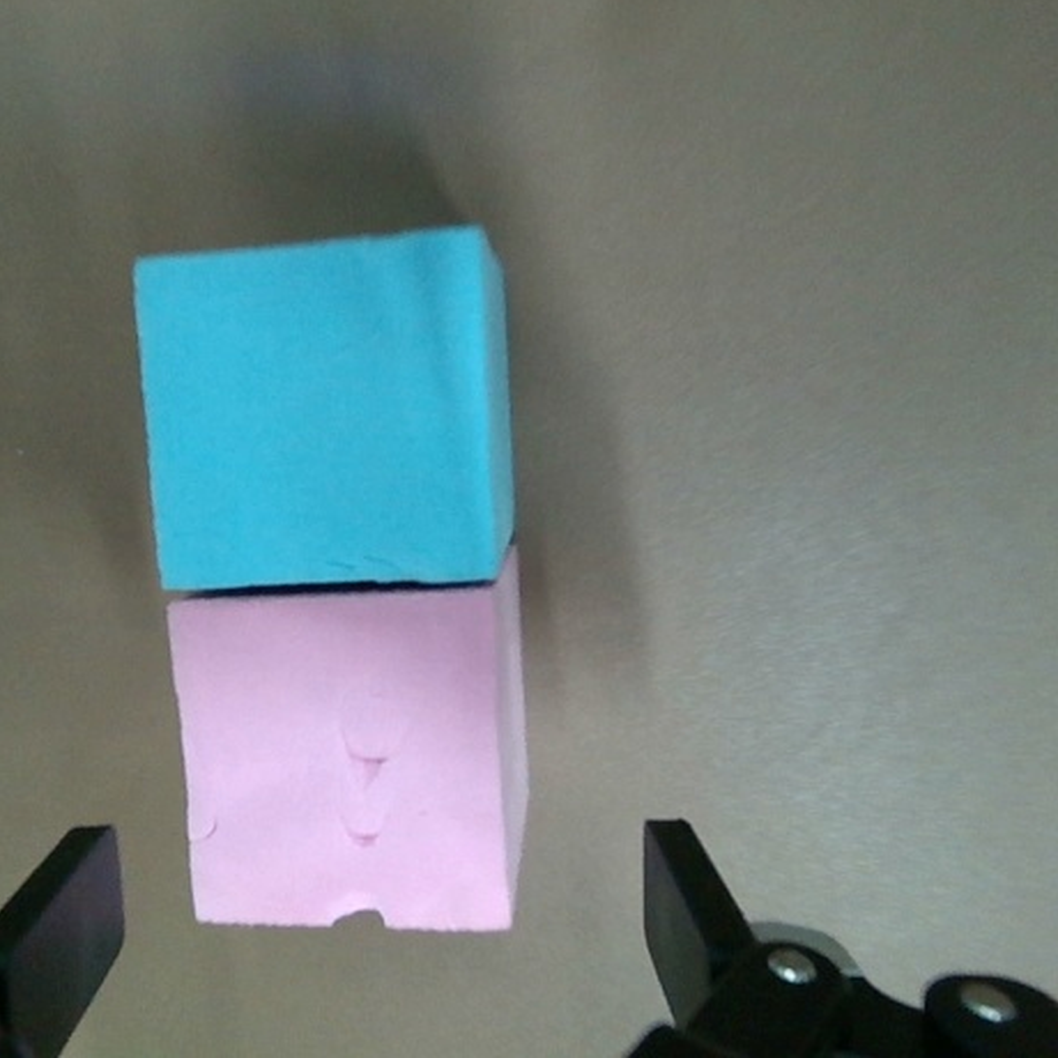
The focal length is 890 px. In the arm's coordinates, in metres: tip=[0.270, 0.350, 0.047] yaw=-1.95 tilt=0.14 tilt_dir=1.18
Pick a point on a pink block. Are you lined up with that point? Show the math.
Pink block: at (353, 718)
Spot straight below the gripper: (383, 833)
Offset right in the image ≈ -0.004 m
Offset up in the image ≈ 0.023 m
Image right, in the arm's axes = (cos(yaw), sin(yaw)) = (cos(-1.95), sin(-1.95)) = (-0.370, -0.929)
Image up, in the arm's axes = (-sin(yaw), cos(yaw)) = (0.929, -0.370)
Move = offset right × image right + offset up × image up = -0.004 × (-0.370, -0.929) + 0.023 × (0.929, -0.370) = (0.023, -0.005) m
New position = tip + move = (0.270, 0.350) + (0.023, -0.005) = (0.293, 0.345) m
Distance to move = √(0.023² + (-0.005)²) = 0.024 m
Lined up (within 0.02 m)? 0.024 ≥ 0.02, so no
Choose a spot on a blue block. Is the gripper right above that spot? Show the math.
Blue block: at (327, 378)
Spot straight below the gripper: (383, 833)
Offset right in the image ≈ -0.006 m
Offset up in the image ≈ 0.083 m
Image right, in the arm's axes = (cos(yaw), sin(yaw)) = (cos(-1.95), sin(-1.95)) = (-0.370, -0.929)
Image up, in the arm's axes = (-sin(yaw), cos(yaw)) = (0.929, -0.370)
Move = offset right × image right + offset up × image up = -0.006 × (-0.370, -0.929) + 0.083 × (0.929, -0.370) = (0.079, -0.025) m
New position = tip + move = (0.270, 0.350) + (0.079, -0.025) = (0.349, 0.325) m
Distance to move = √(0.079² + (-0.025)²) = 0.083 m
Lined up (within 0.02 m)? 0.083 ≥ 0.02, so no
